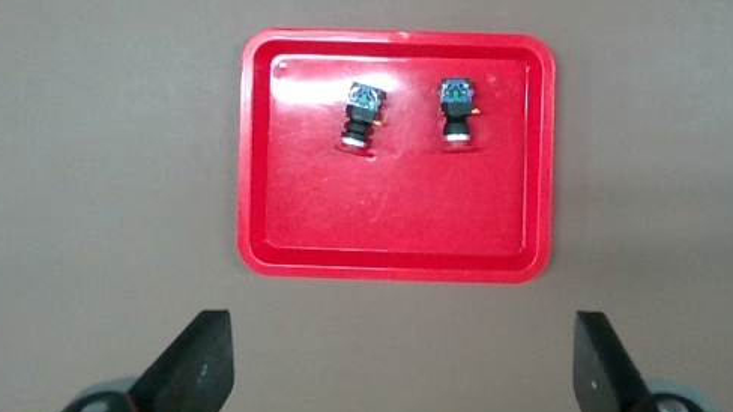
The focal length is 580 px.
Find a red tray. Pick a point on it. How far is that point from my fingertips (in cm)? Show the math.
Where the fingertips would meet: at (403, 347), depth ~ 16.4 cm
Red tray: at (410, 209), depth ~ 64.9 cm
Forward = object depth - fingertip depth = 64.9 - 16.4 = 48.5 cm
Right of the fingertips ~ -2.3 cm
Down from the fingertips ~ 3.0 cm
Distance = sqrt(forward**2 + right**2 + down**2) = sqrt(48.5**2 + (-2.3)**2 + 3.0**2) = 48.6 cm
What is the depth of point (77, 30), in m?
0.647
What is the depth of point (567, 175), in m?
0.650
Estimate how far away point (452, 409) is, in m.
0.649
